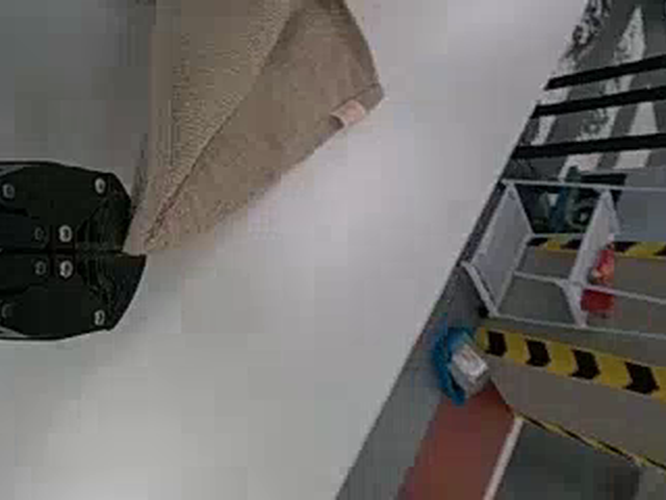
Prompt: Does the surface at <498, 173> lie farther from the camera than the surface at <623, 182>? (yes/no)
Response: No

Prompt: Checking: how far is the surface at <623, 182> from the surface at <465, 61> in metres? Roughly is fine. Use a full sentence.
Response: As the crow flies, the surface at <623, 182> to the surface at <465, 61> is 2.5 m.

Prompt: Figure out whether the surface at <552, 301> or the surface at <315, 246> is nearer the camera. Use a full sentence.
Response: In this photo, of the surface at <315, 246> and the surface at <552, 301>, the one closer to the camera is the surface at <315, 246>.

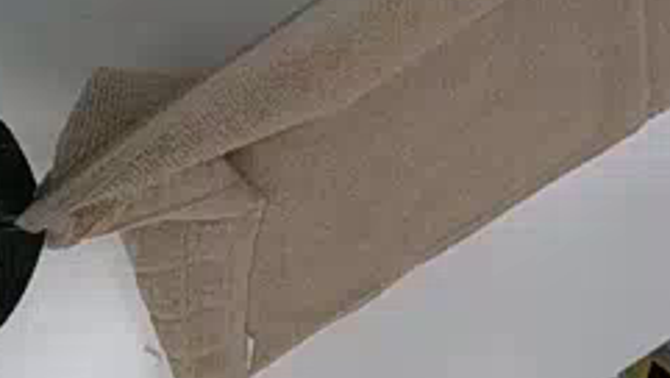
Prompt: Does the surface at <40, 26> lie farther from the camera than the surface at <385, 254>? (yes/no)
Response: No

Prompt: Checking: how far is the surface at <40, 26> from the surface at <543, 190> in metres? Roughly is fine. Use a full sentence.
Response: As the crow flies, the surface at <40, 26> to the surface at <543, 190> is 0.3 m.

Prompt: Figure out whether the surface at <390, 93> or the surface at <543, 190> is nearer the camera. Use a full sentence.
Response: In this photo, of the surface at <543, 190> and the surface at <390, 93>, the one closer to the camera is the surface at <390, 93>.

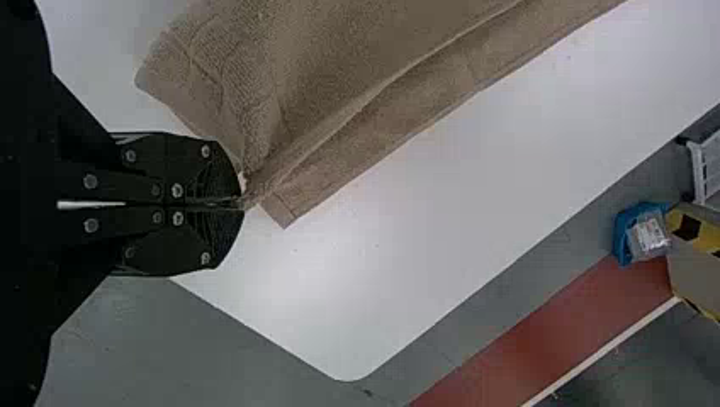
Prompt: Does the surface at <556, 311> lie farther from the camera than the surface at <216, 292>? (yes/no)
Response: Yes

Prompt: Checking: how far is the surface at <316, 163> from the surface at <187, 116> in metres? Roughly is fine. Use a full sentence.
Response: As the crow flies, the surface at <316, 163> to the surface at <187, 116> is 0.1 m.

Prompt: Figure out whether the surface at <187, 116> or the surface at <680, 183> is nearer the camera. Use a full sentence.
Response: In this photo, of the surface at <680, 183> and the surface at <187, 116>, the one closer to the camera is the surface at <187, 116>.

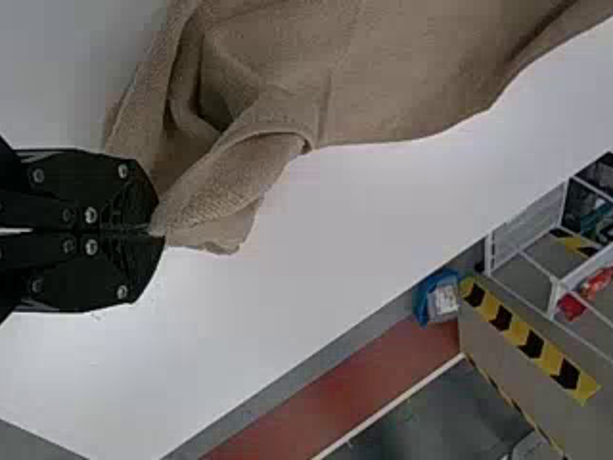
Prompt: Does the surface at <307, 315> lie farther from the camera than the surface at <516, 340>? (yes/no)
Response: No

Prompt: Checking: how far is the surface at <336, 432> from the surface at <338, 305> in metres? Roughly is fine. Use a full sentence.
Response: As the crow flies, the surface at <336, 432> to the surface at <338, 305> is 2.5 m.

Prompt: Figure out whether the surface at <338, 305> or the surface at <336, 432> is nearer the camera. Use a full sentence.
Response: In this photo, of the surface at <336, 432> and the surface at <338, 305>, the one closer to the camera is the surface at <338, 305>.

